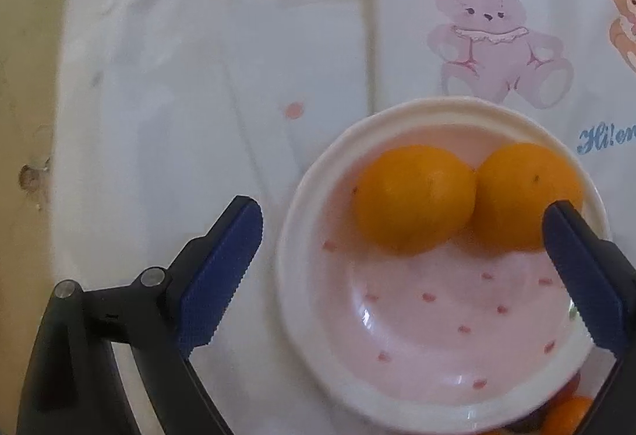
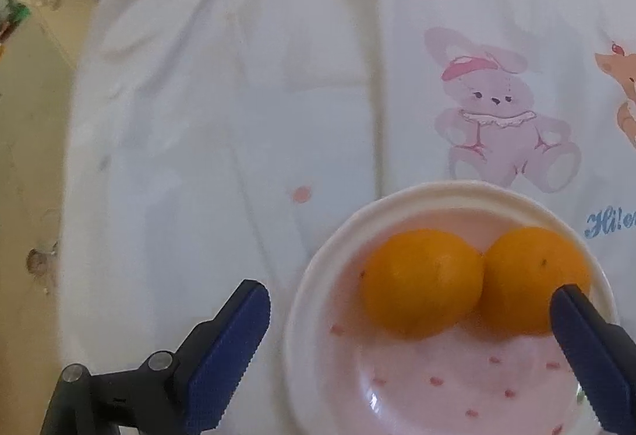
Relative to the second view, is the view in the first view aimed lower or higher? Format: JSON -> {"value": "lower"}
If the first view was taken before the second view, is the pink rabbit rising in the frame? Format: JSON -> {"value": "no"}
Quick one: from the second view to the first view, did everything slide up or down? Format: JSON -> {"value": "up"}
